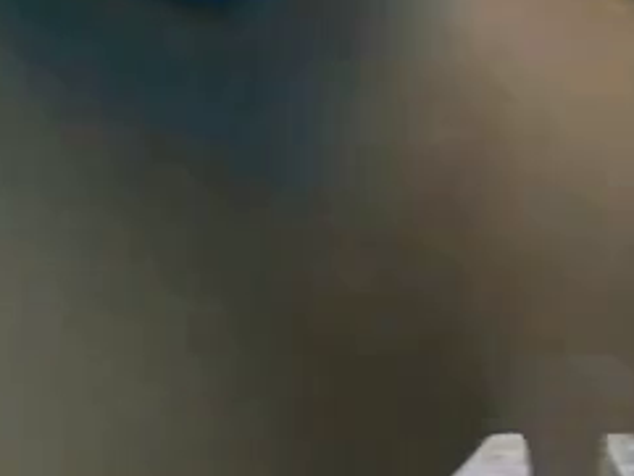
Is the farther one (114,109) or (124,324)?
(114,109)

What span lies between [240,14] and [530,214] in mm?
94

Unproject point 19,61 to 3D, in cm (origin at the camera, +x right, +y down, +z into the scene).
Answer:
(-7.1, -4.2, 23.5)

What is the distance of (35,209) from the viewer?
0.213 m

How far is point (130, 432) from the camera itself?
0.183 meters

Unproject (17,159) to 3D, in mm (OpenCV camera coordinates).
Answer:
(-67, -17, 220)

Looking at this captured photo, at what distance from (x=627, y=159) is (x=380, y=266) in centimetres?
6.9

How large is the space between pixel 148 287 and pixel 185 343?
0.053 feet

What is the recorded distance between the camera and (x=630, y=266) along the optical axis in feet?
0.634

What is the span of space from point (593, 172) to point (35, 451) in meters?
0.140

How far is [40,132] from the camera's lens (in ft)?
0.733

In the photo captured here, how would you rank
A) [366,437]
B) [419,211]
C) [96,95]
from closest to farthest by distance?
[366,437], [419,211], [96,95]

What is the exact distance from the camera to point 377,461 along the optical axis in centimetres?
17.5

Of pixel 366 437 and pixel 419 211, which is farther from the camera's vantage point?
pixel 419 211

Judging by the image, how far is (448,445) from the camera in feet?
0.574

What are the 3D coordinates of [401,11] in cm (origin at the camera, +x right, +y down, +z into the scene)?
(2.4, -6.0, 23.6)

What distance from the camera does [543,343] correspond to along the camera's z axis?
18.5 centimetres

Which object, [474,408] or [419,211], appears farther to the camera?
[419,211]

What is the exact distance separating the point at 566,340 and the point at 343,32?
102mm

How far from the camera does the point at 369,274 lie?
198 millimetres

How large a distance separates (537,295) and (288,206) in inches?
2.45

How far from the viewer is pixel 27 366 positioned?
0.631 feet

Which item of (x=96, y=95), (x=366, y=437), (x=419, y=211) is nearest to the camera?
(x=366, y=437)
